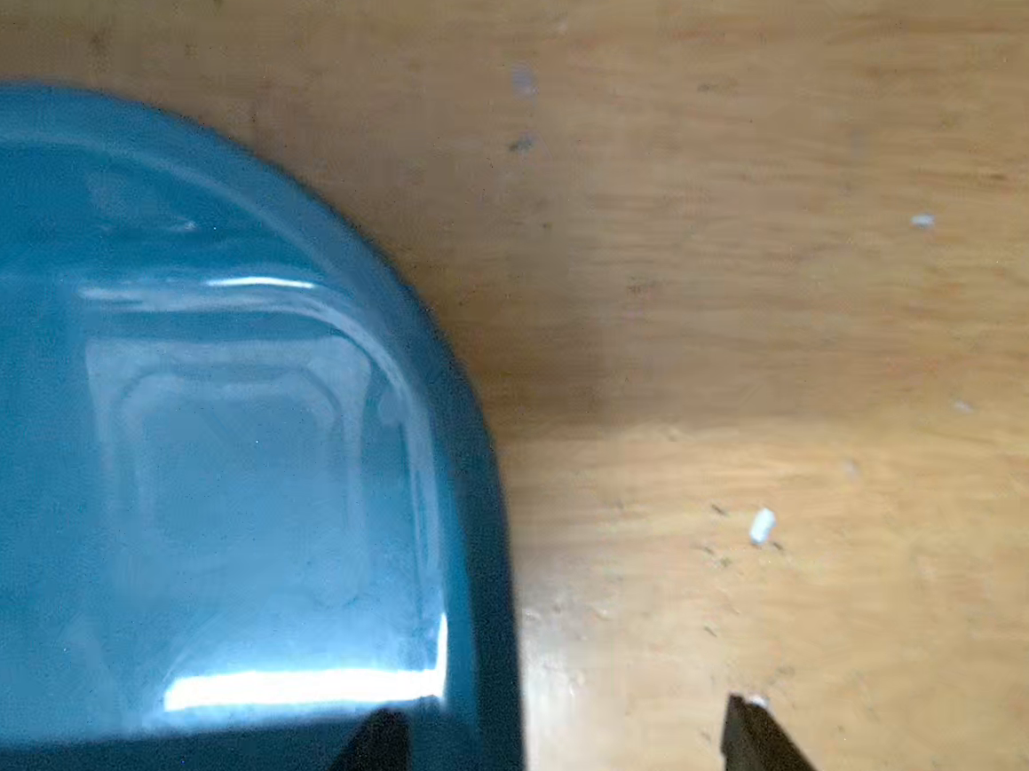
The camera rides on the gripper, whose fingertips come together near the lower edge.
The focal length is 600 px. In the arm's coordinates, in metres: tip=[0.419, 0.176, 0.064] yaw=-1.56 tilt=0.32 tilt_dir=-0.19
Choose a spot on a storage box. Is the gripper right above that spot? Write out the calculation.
Storage box: at (57, 427)
Going straight down, the gripper lands at: (534, 598)
Offset right in the image ~ -0.100 m
Offset up in the image ~ 0.041 m
Image right, in the arm's axes = (cos(yaw), sin(yaw)) = (cos(-1.56), sin(-1.56)) = (0.011, -1.000)
Image up, in the arm's axes = (-sin(yaw), cos(yaw)) = (1.000, 0.011)
Move = offset right * image right + offset up * image up = -0.100 * (0.011, -1.000) + 0.041 * (1.000, 0.011) = (0.040, 0.100) m
Target = tip + move = (0.419, 0.176) + (0.040, 0.100) = (0.459, 0.276) m
Distance to move = sqrt(0.040**2 + 0.100**2) = 0.108 m
Lined up (within 0.02 m)? 0.108 >= 0.02, so no
